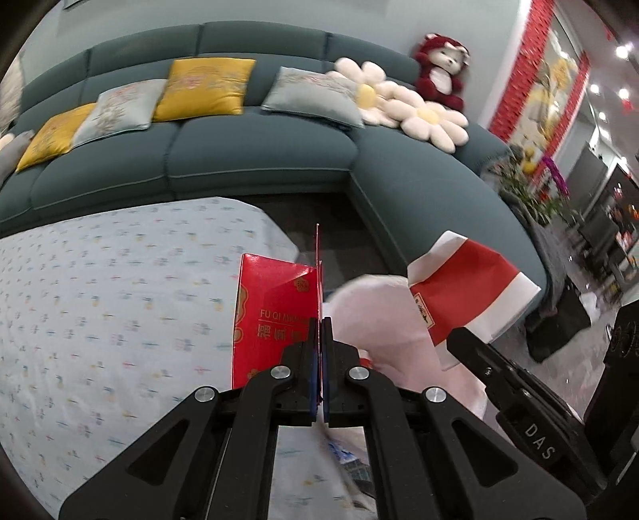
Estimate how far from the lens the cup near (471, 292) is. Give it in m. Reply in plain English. The cup near (471, 292) has a depth from the camera of 0.141 m.
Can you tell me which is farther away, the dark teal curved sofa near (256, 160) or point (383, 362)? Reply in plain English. Of the pair the dark teal curved sofa near (256, 160) and point (383, 362), the one farther out is the dark teal curved sofa near (256, 160).
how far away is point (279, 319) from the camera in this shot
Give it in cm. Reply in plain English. From the lens, point (279, 319) is about 13.9 cm away.
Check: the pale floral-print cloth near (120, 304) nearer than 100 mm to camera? Nope.
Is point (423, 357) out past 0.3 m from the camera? Yep.
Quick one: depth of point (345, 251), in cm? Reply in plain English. The distance from the camera to point (345, 251) is 105.7 cm.
